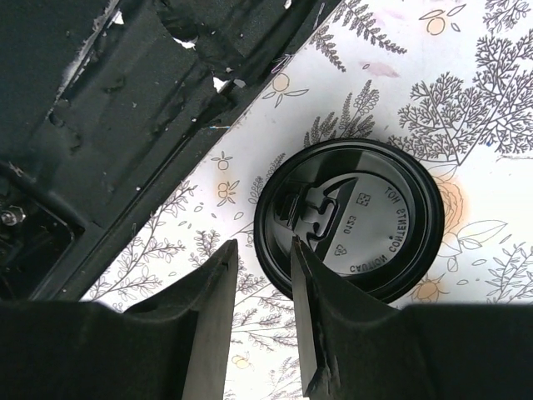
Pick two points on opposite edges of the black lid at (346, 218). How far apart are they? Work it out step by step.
Physical size ≈ 9.2 cm
Edge pixels: (255, 216), (443, 222)
Apparent size = √((443 - 255)² + (222 - 216)²) = 188 px
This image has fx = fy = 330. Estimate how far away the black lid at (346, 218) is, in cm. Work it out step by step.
Depth = focal length × physical size / apparent size = 330 × 9.2 / 188 = 16.1 cm
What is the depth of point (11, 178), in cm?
19.2
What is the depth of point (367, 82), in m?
0.156
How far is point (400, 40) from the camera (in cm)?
14.8
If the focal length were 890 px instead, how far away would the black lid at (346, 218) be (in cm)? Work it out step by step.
Depth = focal length × physical size / apparent size = 890 × 9.2 / 188 = 43.6 cm
